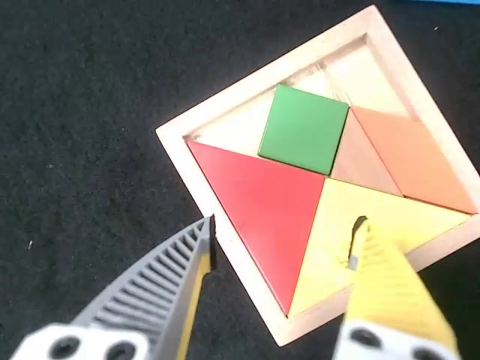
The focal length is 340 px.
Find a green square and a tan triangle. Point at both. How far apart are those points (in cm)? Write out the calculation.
Green square: pixel (303, 127), depth ≈ 16.1 cm
Tan triangle: pixel (360, 169), depth ≈ 16.0 cm
Offset in the image plane ≈ 3.3 cm
Depth offset = 16.1 - 16.0 = 0.1 cm
Straight-line distance = √(offset in the image plane² + depth offset²) = √(3.3² + 0.1²) = 3.3 cm
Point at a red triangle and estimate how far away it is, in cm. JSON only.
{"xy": [263, 203], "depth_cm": 16.2}
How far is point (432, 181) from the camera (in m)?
0.16
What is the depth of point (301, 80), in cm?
16.8
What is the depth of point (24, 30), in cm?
17.9
